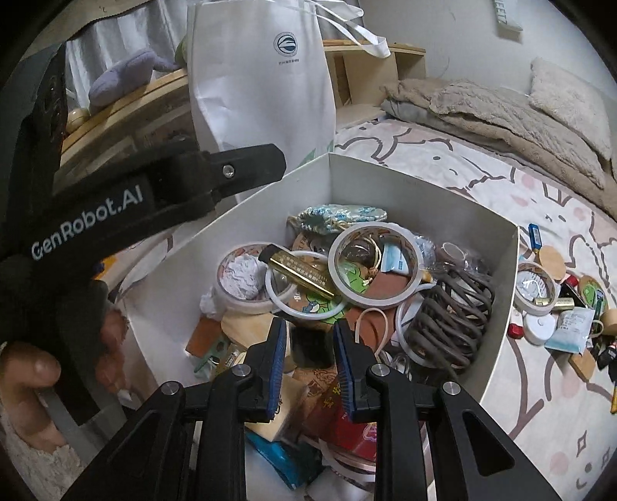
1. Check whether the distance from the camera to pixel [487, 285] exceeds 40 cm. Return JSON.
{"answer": false}
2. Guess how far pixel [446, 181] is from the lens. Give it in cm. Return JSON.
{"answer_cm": 42.0}
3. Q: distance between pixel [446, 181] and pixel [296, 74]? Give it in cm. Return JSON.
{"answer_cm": 35.8}
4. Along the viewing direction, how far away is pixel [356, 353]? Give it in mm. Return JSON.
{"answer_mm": 90}
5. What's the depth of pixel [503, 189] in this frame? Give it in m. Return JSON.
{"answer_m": 0.380}
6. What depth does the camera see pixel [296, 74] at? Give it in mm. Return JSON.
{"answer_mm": 275}
